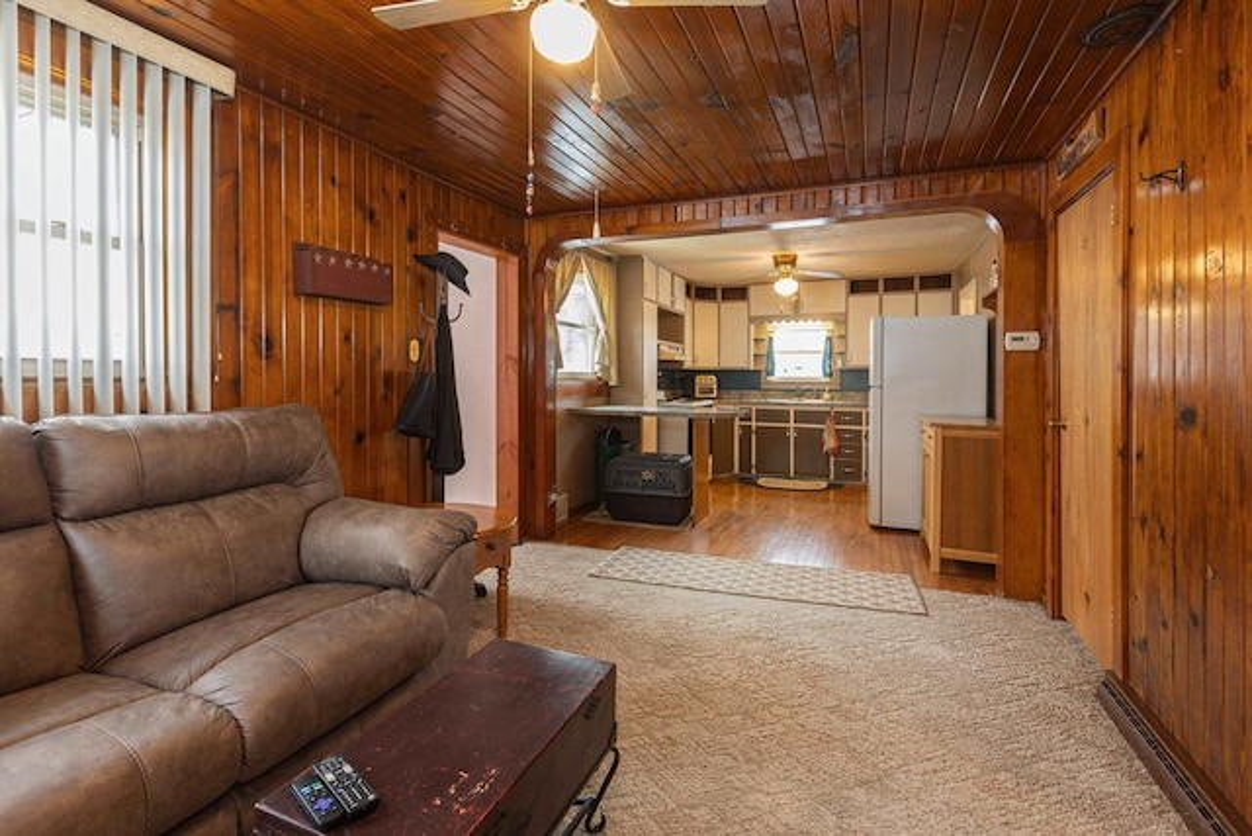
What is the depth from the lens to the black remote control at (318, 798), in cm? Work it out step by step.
Opposite edges: (301, 776), (336, 827)
Actual size across the line of sight ~ 10.3 cm
Size in the image = sqrt((336 - 301)**2 + (827 - 776)**2) = 62 px
Focal length ~ 630 px
Distance from the camera = focal length * actual size / size in the image = 630 * 10.3 / 62 = 104.7 cm
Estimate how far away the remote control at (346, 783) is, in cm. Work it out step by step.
Opposite edges: (328, 757), (367, 812)
Actual size across the line of sight ~ 11.5 cm
Size in the image = sqrt((367 - 328)**2 + (812 - 757)**2) = 67 px
Distance from the camera = focal length * actual size / size in the image = 630 * 11.5 / 67 = 108.1 cm
